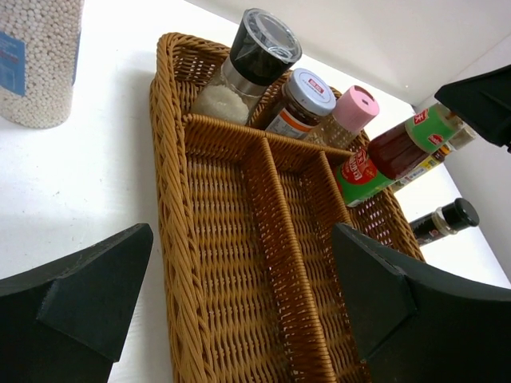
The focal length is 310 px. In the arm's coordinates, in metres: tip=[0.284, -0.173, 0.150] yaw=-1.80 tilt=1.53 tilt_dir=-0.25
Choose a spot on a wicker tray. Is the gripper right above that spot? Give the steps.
Wicker tray: pixel (251, 203)
Spot straight below the gripper: (181, 282)
Gap right in the image ≈ 0.078 m
Gap up in the image ≈ 0.117 m
Image right, in the arm's axes = (cos(yaw), sin(yaw)) = (cos(-1.80), sin(-1.80)) = (-0.227, -0.974)
Image up, in the arm's axes = (-sin(yaw), cos(yaw)) = (0.974, -0.227)
Move = gap right × image right + gap up × image up = 0.078 × (-0.227, -0.974) + 0.117 × (0.974, -0.227) = (0.096, -0.103) m
Goal = tip + move = (0.284, -0.173) + (0.096, -0.103) = (0.380, -0.276) m
Distance to move = √(0.096² + (-0.103)²) = 0.141 m
Lined up (within 0.02 m)? 0.141 ≥ 0.02, so no
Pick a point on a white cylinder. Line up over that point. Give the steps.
White cylinder: pixel (40, 29)
Spot straight below the gripper: (181, 282)
Gap right in the image ≈ -0.129 m
Gap up in the image ≈ 0.126 m
Image right, in the arm's axes = (cos(yaw), sin(yaw)) = (cos(-1.80), sin(-1.80)) = (-0.227, -0.974)
Image up, in the arm's axes = (-sin(yaw), cos(yaw)) = (0.974, -0.227)
Move = gap right × image right + gap up × image up = -0.129 × (-0.227, -0.974) + 0.126 × (0.974, -0.227) = (0.152, 0.097) m
Goal = tip + move = (0.284, -0.173) + (0.152, 0.097) = (0.436, -0.076) m
Distance to move = √(0.152² + 0.097²) = 0.180 m
Lined up to begin with (within 0.02 m)? 0.180 ≥ 0.02, so no
